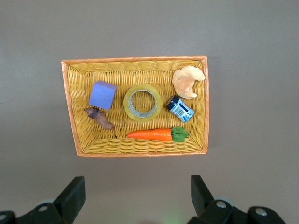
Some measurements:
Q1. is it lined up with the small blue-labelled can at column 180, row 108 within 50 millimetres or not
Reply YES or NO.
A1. NO.

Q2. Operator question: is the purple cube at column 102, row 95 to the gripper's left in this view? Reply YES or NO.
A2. YES.

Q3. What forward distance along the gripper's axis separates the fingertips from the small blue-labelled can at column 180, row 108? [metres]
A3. The forward distance from the fingertips along the tool axis to the small blue-labelled can at column 180, row 108 is 0.368 metres.

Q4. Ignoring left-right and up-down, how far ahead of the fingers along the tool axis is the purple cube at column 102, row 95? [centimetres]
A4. Counting only the direction the gripper points, the purple cube at column 102, row 95 is ahead of the jaw tips by 34.7 centimetres.

